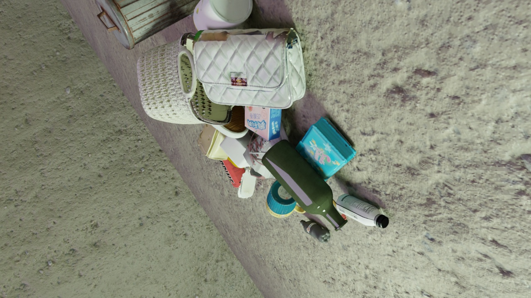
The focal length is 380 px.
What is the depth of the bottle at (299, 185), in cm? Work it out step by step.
Edge pixels: (271, 146), (342, 226)
Physical span parallel to the image plane ≈ 21.5 cm
Span in the image = √((342 - 271)² + (226 - 146)²) = 107 px
Depth = focal length · physical span / span in the image = 380 · 21.5 / 107 = 76.4 cm
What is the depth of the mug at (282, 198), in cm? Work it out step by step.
Edge pixels: (276, 180), (304, 213)
Physical span parallel to the image plane ≈ 11.6 cm
Span in the image = √((304 - 276)² + (213 - 180)²) = 43 px
Depth = focal length · physical span / span in the image = 380 · 11.6 / 43 = 102.5 cm
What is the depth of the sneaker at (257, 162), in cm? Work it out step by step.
Edge pixels: (281, 125), (263, 179)
Physical span parallel to the image plane ≈ 13.3 cm
Span in the image = √((281 - 263)² + (179 - 125)²) = 57 px
Depth = focal length · physical span / span in the image = 380 · 13.3 / 57 = 88.7 cm
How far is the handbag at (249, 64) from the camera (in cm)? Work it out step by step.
Edge pixels: (195, 68), (304, 68)
Physical span parallel to the image plane ≈ 19.2 cm
Span in the image = 304 - 195 = 109 px
Depth = focal length · physical span / span in the image = 380 · 19.2 / 109 = 66.9 cm
